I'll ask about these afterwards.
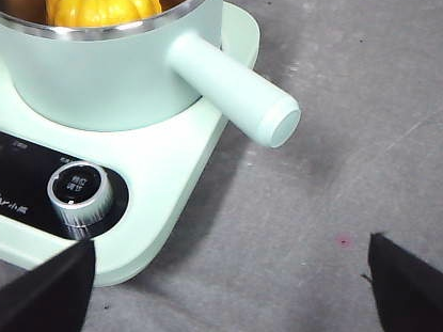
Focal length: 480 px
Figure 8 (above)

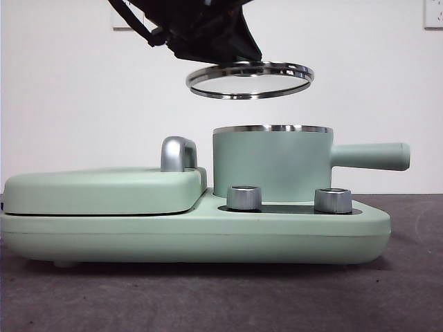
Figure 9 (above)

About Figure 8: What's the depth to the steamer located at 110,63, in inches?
10.8 inches
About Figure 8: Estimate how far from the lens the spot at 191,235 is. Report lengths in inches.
13.5 inches
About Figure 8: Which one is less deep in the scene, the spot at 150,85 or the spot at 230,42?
the spot at 150,85
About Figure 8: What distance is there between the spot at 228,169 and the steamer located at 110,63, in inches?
5.4 inches
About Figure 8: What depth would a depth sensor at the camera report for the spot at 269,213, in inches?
13.9 inches
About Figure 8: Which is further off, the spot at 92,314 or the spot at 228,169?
the spot at 228,169
